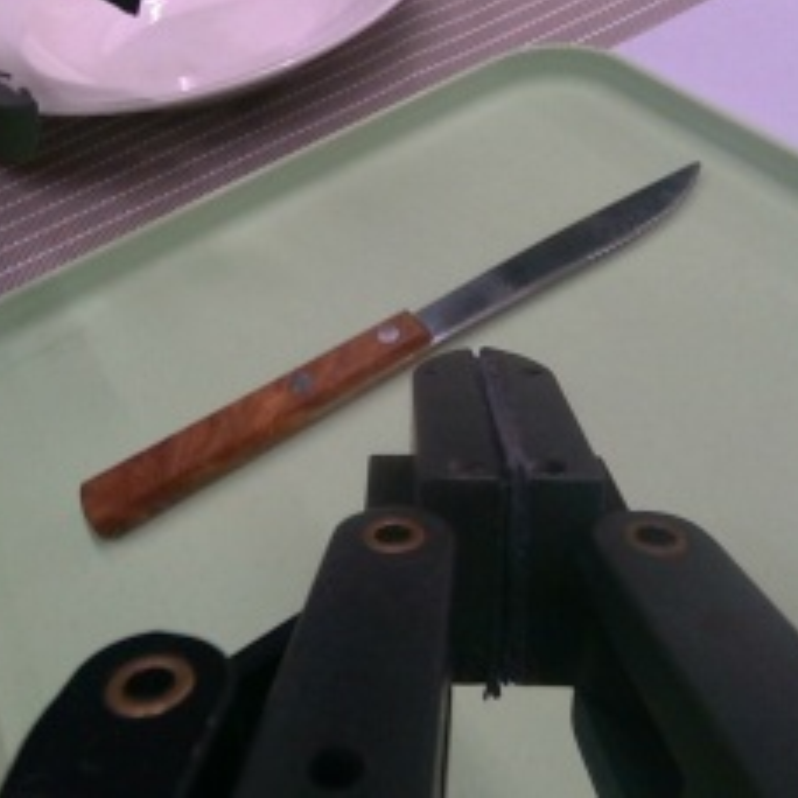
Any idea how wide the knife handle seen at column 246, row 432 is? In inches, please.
0.6 in
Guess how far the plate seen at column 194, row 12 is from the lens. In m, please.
0.354 m
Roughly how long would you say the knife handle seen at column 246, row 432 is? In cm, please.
9.6 cm
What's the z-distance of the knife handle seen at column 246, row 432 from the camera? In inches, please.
7.6 in
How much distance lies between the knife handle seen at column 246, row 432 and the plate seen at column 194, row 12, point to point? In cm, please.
25.1 cm
